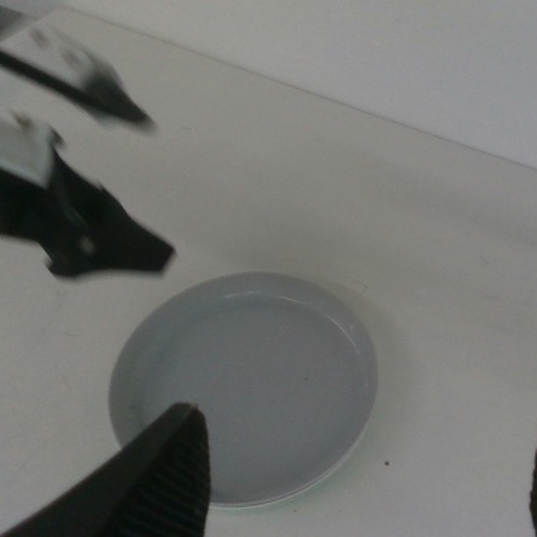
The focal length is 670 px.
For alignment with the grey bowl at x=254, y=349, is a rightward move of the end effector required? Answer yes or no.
no

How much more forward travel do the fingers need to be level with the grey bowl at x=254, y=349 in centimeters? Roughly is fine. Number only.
37

